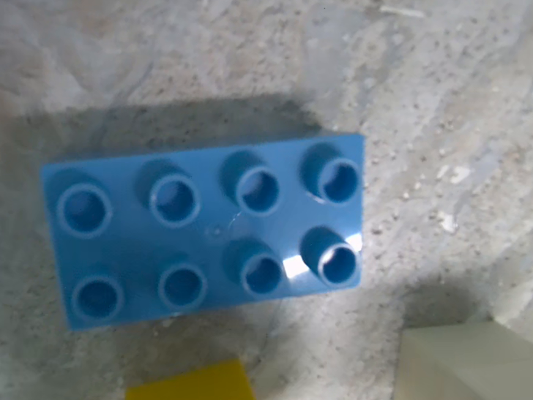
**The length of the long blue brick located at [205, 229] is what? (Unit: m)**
0.063 metres.

